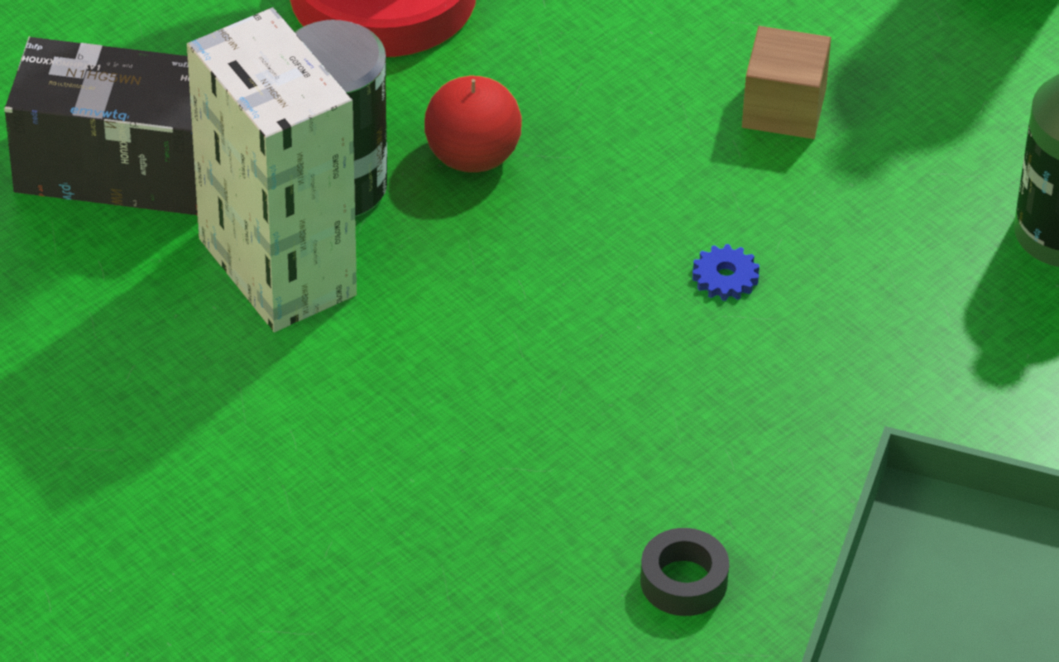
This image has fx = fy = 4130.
Q: From where this photo was taken, how far away is the block at (786, 82) (feet)? Return JSON.
A: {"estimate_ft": 8.8}
Q: I need to know if the gear at (725, 283) is closer than 20 feet to the camera. Return JSON.
A: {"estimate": true}
Q: For the log: distance between the gear at (725, 283) and the block at (786, 82) (feet)? Return JSON.
A: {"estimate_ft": 0.5}
Q: how far is the spot at (1023, 501) from the box at (274, 168) in real life
In feet, please. Return JSON.
A: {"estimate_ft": 1.6}
Q: How far into the scene is the box at (274, 168), counting from the camera (feet)? Return JSON.
A: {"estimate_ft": 8.2}
